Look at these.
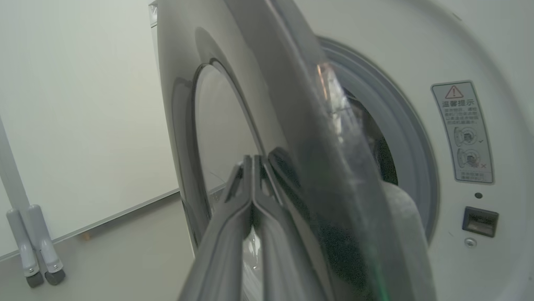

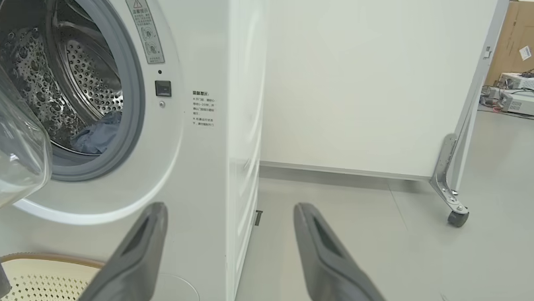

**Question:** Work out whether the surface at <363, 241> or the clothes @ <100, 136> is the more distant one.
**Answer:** the surface at <363, 241>

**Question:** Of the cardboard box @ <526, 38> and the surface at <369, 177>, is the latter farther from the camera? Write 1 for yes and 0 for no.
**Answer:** 0

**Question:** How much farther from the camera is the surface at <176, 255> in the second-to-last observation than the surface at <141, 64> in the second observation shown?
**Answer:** 46.8 centimeters

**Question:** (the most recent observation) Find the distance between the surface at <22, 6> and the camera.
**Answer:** 55.5 centimeters

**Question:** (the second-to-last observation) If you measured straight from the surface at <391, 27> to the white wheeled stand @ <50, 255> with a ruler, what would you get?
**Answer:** 113.8 centimeters

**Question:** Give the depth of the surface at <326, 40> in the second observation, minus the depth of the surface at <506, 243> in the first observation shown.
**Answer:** 78.5 centimeters

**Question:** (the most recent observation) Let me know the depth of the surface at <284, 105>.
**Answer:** 104.3 centimeters

